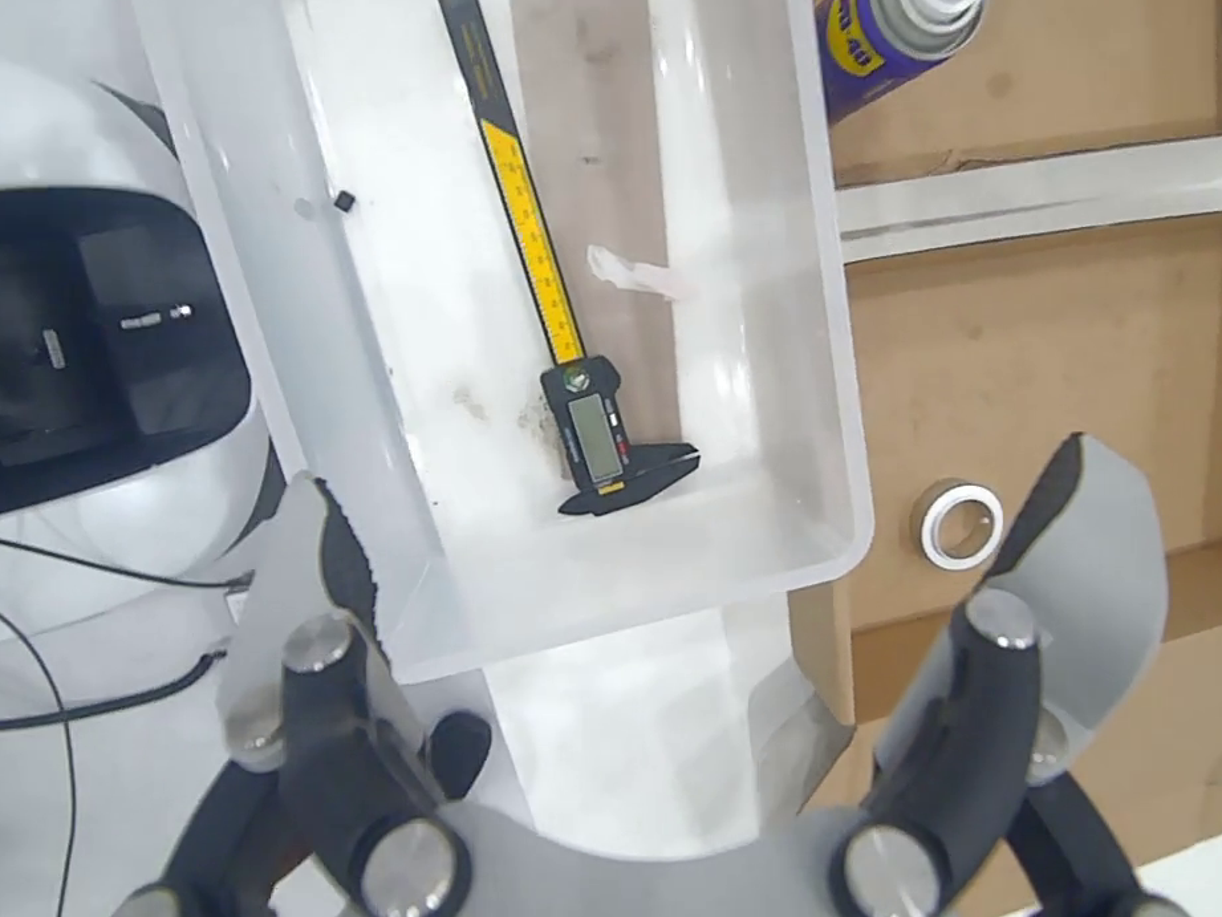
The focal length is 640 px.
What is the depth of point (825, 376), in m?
0.234
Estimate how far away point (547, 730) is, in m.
0.349
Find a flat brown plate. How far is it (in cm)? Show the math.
Pixel: (612, 161)
Edge pixels: (548, 222), (663, 212)
Size in pixels = √((663 - 548)² + (222 - 212)²) = 115 px
True size ≈ 5.3 cm
Distance = focal length × true size / size in pixels = 640 × 5.3 / 115 = 29.5 cm
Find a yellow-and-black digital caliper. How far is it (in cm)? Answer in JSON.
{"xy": [531, 209], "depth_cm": 27.6}
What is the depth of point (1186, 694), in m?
0.357
